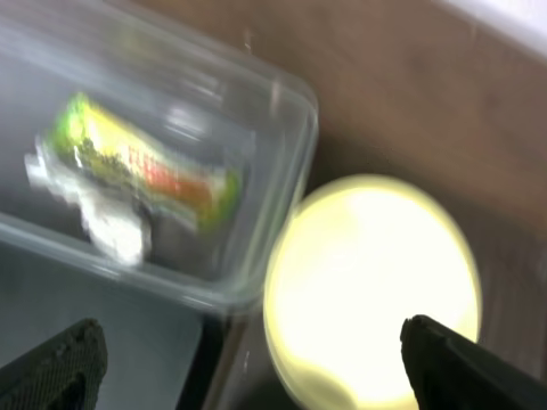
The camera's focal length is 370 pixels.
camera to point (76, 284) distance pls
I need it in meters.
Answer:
0.248
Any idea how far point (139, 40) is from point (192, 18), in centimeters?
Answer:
5.1
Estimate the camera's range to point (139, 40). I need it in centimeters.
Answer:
29.8
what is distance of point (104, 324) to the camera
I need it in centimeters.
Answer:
24.8
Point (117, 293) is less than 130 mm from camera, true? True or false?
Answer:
False.
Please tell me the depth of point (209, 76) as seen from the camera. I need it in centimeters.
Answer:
30.9
